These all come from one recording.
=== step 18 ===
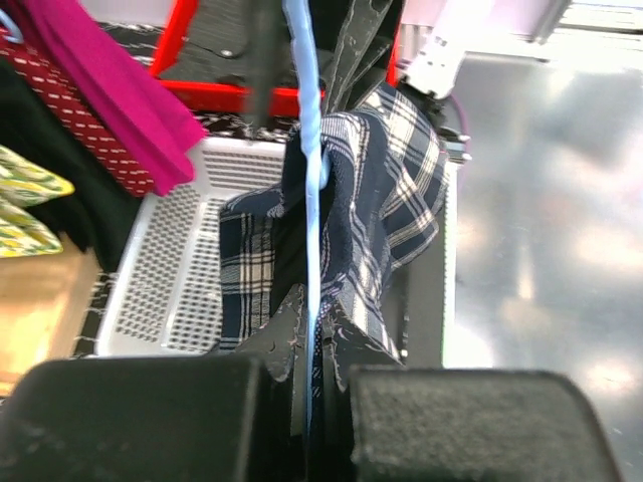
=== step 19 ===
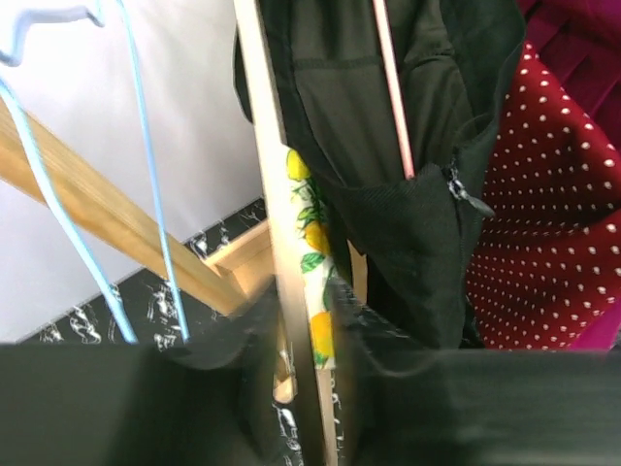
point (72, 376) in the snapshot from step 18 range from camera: 3 centimetres
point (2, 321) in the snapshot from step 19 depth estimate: 58 centimetres
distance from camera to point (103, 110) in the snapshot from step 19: 41 centimetres
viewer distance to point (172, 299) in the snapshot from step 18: 59 centimetres
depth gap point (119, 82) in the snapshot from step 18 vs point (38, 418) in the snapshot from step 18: 40 centimetres
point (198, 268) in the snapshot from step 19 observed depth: 35 centimetres
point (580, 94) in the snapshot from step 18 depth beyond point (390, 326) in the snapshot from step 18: 17 centimetres
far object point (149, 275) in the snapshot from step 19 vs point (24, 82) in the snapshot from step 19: point (149, 275) in the snapshot from step 19
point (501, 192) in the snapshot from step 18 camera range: 67 centimetres
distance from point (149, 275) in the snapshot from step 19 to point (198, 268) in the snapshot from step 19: 34 centimetres
